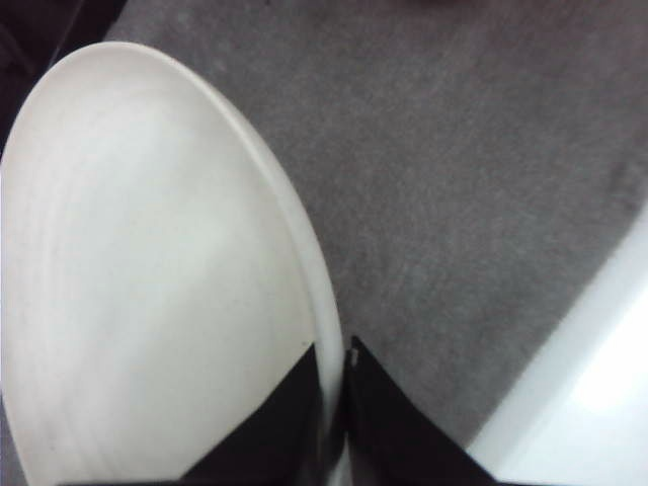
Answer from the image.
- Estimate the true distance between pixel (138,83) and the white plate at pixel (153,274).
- 2.8 inches
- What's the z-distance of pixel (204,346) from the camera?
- 6.4 inches
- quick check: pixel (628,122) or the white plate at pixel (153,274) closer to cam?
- the white plate at pixel (153,274)
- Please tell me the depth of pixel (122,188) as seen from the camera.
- 7.4 inches
